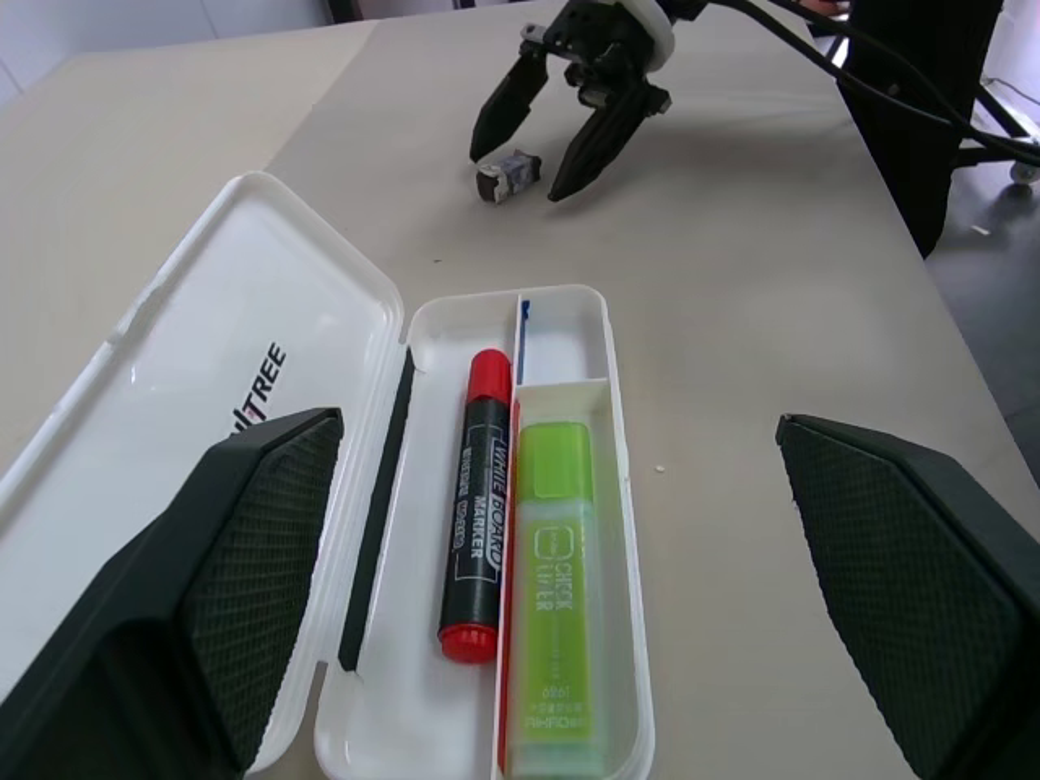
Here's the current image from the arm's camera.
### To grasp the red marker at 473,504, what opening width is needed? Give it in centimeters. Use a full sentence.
The red marker at 473,504 is roughly 1.8 cm across.

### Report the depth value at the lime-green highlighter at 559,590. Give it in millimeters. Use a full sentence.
The camera sees the lime-green highlighter at 559,590 at a depth of 193 mm.

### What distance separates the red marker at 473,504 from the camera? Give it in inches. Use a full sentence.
The red marker at 473,504 is at a depth of 8.5 in.

